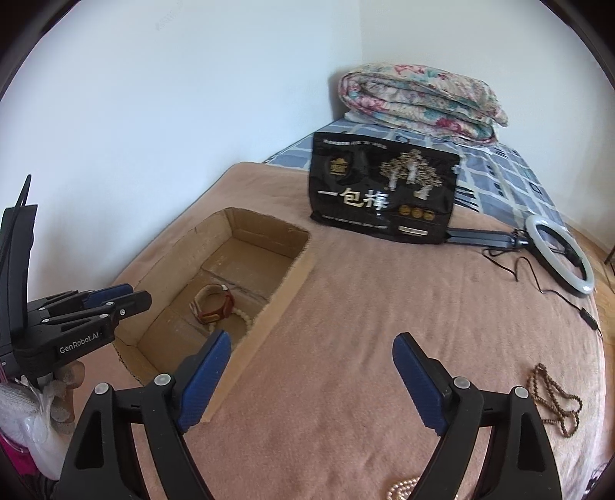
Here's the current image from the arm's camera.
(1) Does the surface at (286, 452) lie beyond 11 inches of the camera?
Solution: No
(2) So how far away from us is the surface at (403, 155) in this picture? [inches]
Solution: 11.7 inches
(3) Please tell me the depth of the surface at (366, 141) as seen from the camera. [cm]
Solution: 30.9 centimetres
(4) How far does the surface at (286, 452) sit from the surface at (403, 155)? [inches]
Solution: 15.7 inches
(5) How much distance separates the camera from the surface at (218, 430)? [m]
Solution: 0.193 metres
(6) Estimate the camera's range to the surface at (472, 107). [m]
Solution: 0.602 metres
